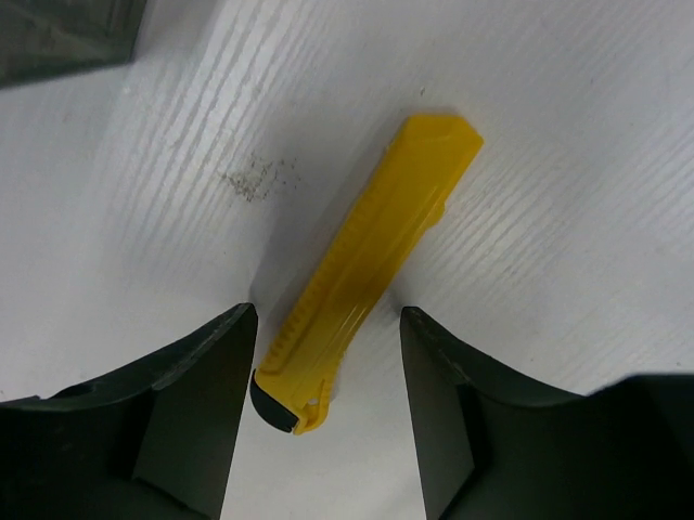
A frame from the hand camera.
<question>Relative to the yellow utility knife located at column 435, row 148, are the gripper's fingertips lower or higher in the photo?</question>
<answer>lower</answer>
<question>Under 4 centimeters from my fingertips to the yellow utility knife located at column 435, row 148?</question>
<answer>no</answer>
